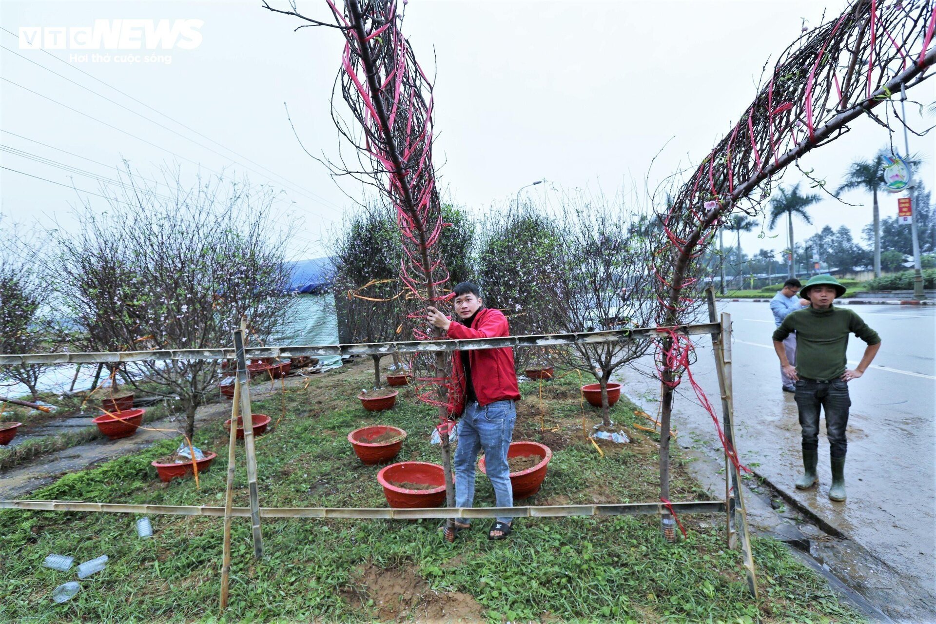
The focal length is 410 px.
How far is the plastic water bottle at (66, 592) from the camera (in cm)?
260.5
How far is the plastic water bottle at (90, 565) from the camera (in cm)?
279.1
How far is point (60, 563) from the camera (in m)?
2.88
